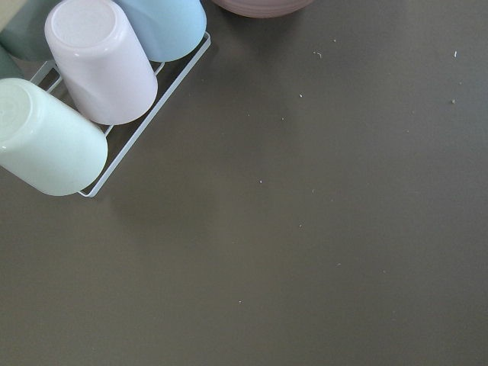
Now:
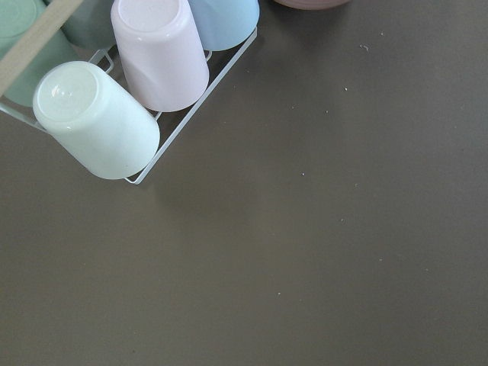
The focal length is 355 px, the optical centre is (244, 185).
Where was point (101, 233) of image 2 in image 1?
[55, 249]
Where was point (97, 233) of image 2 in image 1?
[51, 249]
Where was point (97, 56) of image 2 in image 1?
[44, 68]
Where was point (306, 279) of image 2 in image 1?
[267, 286]
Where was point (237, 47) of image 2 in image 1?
[188, 57]
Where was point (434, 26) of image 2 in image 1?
[384, 32]
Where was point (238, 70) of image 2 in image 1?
[192, 78]
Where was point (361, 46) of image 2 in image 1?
[315, 52]
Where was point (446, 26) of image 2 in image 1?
[396, 32]
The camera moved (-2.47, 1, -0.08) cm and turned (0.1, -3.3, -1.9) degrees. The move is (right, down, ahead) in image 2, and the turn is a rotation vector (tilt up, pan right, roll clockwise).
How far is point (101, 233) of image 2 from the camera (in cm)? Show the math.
In image 1: (55, 249)
Lens distortion: small
Without the rotation = (55, 249) rotated by (-0.1, 3.3, 1.9) degrees = (78, 242)
Parallax in x = 78 - 101 = -23 px
Pixels from centre = 78 - 244 = -166 px
Depth = (focal length · move right - pixels from centre · move ahead) / parallax = (355 · (-2.47) - (-166) · (-0.08)) / (-23) = (-876.85 - 13.28) / (-23) = -890.13 / (-23) = 38.7 cm
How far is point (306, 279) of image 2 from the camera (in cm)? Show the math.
In image 1: (267, 286)
Lens distortion: small
Without the rotation = (267, 286) rotated by (-0.1, 3.3, 1.9) degrees = (284, 288)
Parallax in x = 284 - 306 = -22 px
Pixels from centre = 284 - 244 = 40 px
Depth = (focal length · move right - pixels from centre · move ahead) / parallax = (355 · (-2.47) - 40 · (-0.08)) / (-22) = (-876.85 - (-3.2)) / (-22) = -873.65 / (-22) = 39.7 cm
